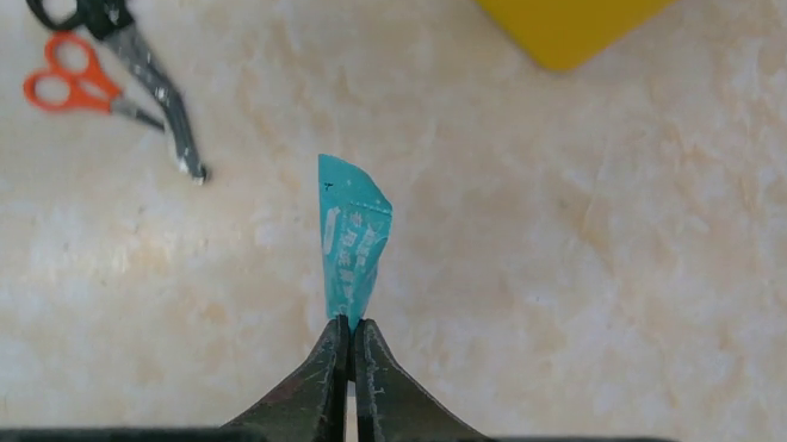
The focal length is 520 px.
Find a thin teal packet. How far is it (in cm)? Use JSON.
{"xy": [354, 207], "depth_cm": 13.2}
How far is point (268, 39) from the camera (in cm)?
31.0
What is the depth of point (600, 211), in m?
0.343
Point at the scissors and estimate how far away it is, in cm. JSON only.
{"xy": [101, 13], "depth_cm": 29.2}
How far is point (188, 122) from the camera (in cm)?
30.0
